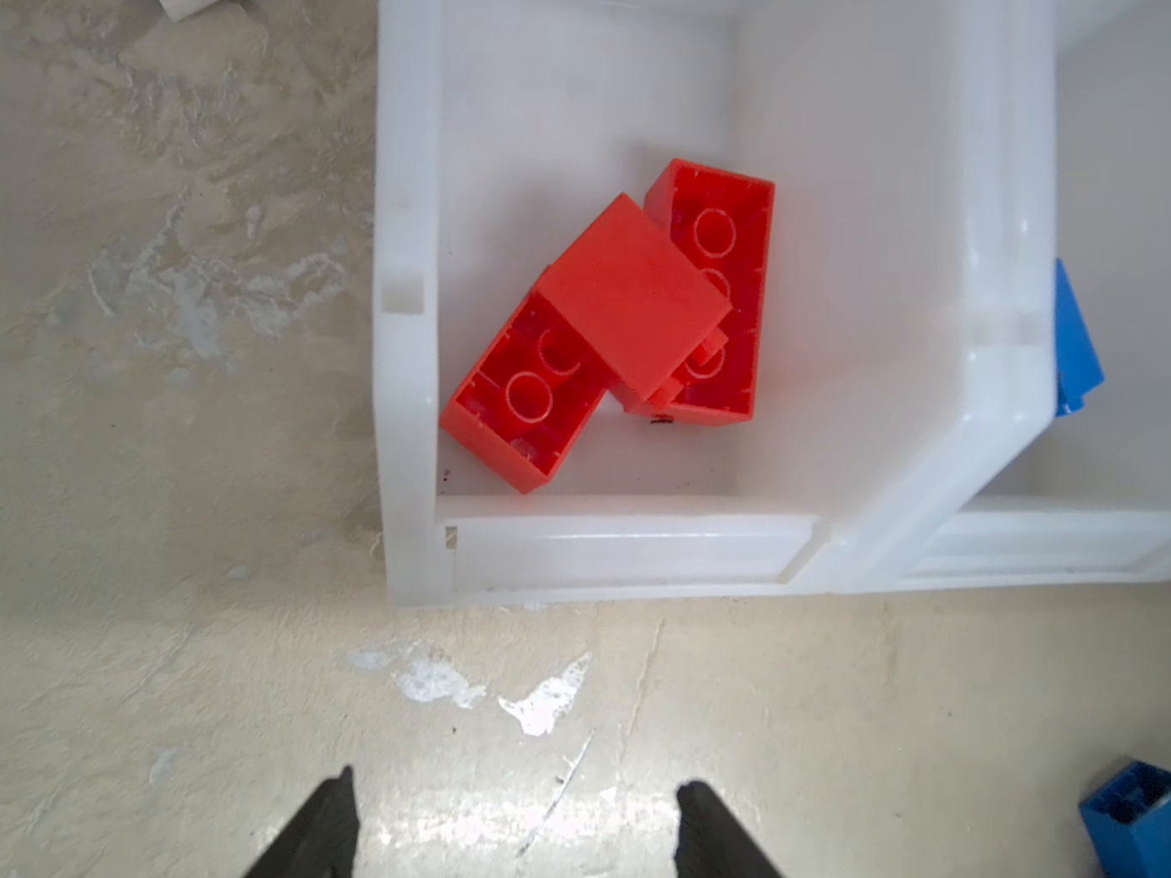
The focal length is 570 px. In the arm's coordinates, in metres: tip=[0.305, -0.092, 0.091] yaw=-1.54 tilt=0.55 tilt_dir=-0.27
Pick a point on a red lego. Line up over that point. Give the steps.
Red lego: pixel (521, 407)
Going straight down, the gripper lands at: (471, 692)
Error right in the image ≈ 0.011 m
Error up in the image ≈ 0.075 m
Image right, in the arm's axes = (cos(yaw), sin(yaw)) = (cos(-1.54), sin(-1.54)) = (0.031, -1.000)
Image up, in the arm's axes = (-sin(yaw), cos(yaw)) = (1.000, 0.031)
Move = error right · image right + error up · image up = 0.011 · (0.031, -1.000) + 0.075 · (1.000, 0.031) = (0.075, -0.009) m
Goal = tip + move = (0.305, -0.092) + (0.075, -0.009) = (0.380, -0.101) m
Distance to move = √(0.075² + (-0.009)²) = 0.076 m
Lined up to begin with (within 0.02 m)? 0.076 ≥ 0.02, so no
